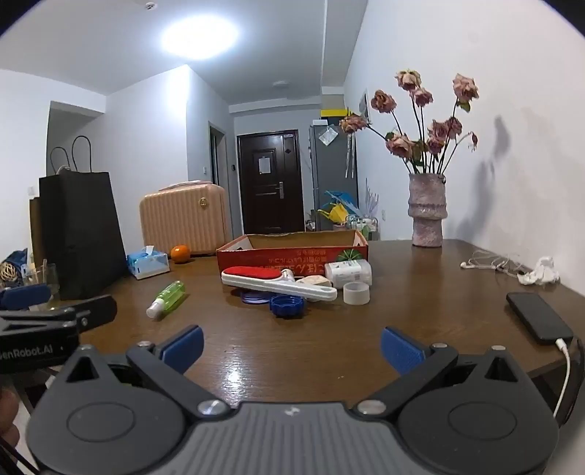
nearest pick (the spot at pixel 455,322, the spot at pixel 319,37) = the spot at pixel 455,322
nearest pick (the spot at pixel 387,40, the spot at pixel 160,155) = the spot at pixel 387,40
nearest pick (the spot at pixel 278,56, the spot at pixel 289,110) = the spot at pixel 278,56
